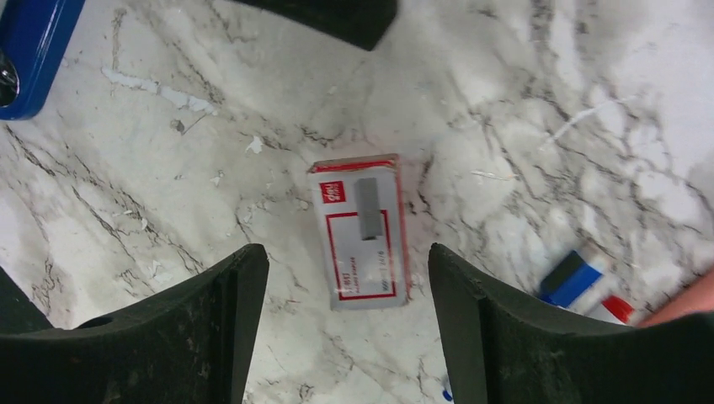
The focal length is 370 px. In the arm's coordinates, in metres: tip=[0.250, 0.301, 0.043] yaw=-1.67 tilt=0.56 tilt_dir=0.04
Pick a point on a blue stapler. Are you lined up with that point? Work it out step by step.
Blue stapler: at (38, 21)
Spot straight below the gripper: (350, 237)
Gap right in the picture ≈ -0.129 m
Gap up in the picture ≈ 0.092 m
Picture right, in the arm's axes = (cos(yaw), sin(yaw)) = (cos(-1.67), sin(-1.67)) = (-0.099, -0.995)
Picture up, in the arm's axes = (-sin(yaw), cos(yaw)) = (0.995, -0.099)
Move = gap right · picture right + gap up · picture up = -0.129 · (-0.099, -0.995) + 0.092 · (0.995, -0.099) = (0.104, 0.119) m
Target = tip + move = (0.250, 0.301) + (0.104, 0.119) = (0.354, 0.420) m
Distance to move = √(0.104² + 0.119²) = 0.158 m
Lined up (within 0.02 m)? 0.158 ≥ 0.02, so no
